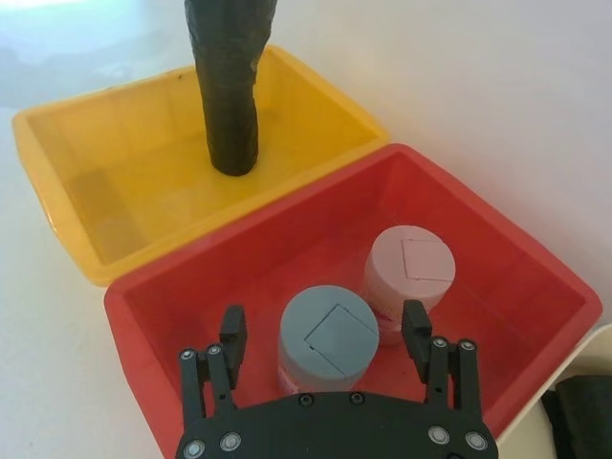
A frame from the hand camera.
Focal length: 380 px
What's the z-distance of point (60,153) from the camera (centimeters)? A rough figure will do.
~31 centimeters
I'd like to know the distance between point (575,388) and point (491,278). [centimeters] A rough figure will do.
~8 centimeters
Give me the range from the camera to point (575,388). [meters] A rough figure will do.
~0.24 meters
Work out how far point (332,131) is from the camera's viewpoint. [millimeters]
~349 millimeters
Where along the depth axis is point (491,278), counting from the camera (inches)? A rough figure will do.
~11 inches
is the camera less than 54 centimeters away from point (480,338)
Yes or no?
yes
